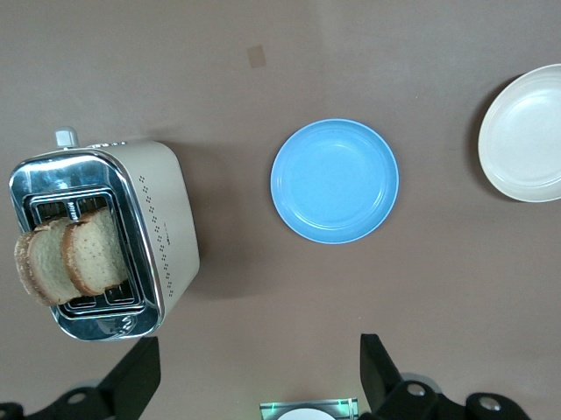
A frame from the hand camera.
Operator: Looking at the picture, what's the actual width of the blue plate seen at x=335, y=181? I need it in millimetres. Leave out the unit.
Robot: 200
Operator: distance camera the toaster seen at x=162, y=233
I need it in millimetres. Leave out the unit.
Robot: 449
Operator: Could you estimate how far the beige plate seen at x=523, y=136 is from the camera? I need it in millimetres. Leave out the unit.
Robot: 503
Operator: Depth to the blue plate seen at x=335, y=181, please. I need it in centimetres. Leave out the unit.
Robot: 54.3
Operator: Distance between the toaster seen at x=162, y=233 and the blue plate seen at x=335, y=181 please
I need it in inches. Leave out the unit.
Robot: 10.7
